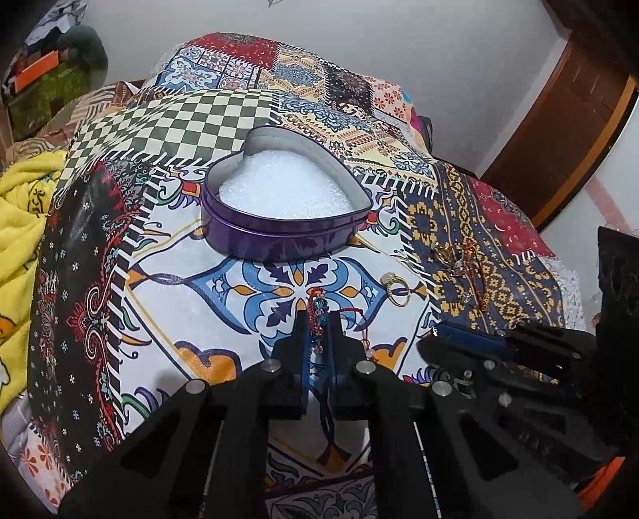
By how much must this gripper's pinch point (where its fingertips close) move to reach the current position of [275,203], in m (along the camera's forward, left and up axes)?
(0.008, 0.026, 0.066)

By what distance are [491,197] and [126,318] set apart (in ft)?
1.320

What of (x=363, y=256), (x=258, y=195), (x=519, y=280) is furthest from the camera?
(x=519, y=280)

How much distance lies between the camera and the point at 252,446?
0.153 ft

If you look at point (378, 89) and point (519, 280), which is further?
point (378, 89)

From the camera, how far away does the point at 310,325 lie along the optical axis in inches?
4.45

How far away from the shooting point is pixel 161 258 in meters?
0.112

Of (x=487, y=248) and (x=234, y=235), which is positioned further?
(x=487, y=248)

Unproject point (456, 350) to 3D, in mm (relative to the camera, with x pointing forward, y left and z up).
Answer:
(116, -77, -53)

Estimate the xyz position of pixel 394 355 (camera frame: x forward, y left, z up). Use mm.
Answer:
(128, -43, -56)

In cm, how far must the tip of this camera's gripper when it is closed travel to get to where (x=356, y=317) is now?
2.1

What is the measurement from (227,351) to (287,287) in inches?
1.93

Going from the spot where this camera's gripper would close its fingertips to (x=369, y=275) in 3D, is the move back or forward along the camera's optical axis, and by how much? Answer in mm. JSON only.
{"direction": "forward", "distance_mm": 27}

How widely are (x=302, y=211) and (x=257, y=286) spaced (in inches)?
1.96

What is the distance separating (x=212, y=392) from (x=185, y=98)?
25.6 cm

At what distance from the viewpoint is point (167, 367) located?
8.1cm

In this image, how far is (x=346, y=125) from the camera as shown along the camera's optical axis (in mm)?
229

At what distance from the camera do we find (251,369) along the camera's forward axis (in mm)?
77

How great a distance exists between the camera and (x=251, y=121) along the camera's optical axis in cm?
19.5

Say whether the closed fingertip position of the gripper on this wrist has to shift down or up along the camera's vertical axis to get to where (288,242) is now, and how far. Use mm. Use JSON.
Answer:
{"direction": "up", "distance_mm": 43}

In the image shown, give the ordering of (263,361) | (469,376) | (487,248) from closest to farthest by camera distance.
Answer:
(263,361), (469,376), (487,248)

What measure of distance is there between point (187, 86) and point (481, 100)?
1.937m

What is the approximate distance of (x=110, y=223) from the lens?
4.43 inches

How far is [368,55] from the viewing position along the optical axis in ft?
3.404

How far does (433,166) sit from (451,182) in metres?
0.034

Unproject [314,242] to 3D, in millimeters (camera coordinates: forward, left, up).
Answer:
(140, 3, 8)

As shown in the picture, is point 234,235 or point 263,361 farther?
point 234,235
